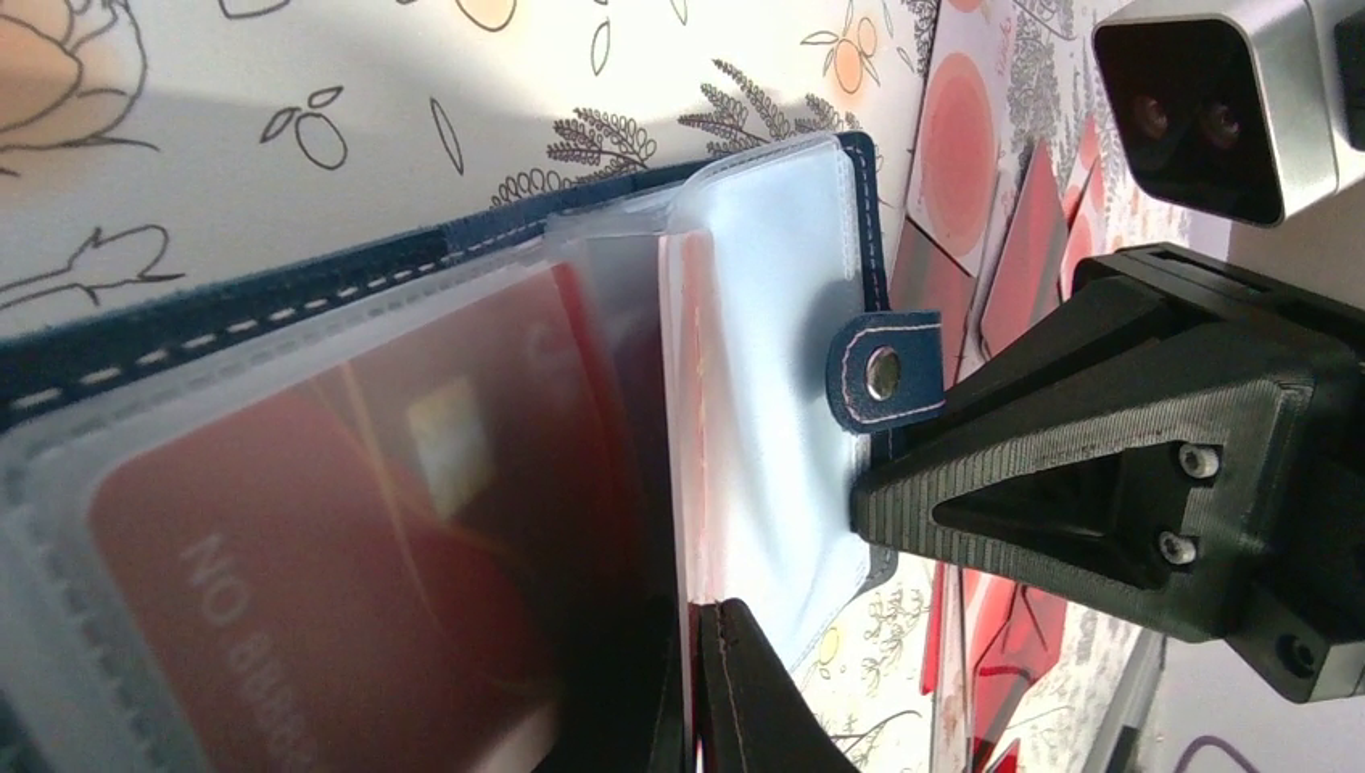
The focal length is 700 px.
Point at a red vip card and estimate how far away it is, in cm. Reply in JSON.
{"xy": [367, 546], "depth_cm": 7.2}
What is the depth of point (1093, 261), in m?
0.176
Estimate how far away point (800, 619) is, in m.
0.142
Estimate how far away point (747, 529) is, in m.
0.122
